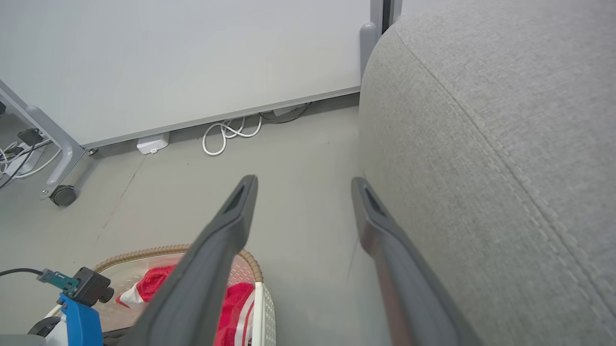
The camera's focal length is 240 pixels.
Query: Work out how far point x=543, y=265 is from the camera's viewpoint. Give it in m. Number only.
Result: 0.101
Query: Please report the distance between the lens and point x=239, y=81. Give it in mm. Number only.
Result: 643
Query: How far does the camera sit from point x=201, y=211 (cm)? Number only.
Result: 58.2
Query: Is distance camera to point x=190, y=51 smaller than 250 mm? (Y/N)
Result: N.
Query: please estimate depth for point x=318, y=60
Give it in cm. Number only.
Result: 61.8
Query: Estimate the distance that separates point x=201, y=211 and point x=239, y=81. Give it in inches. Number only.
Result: 14.2
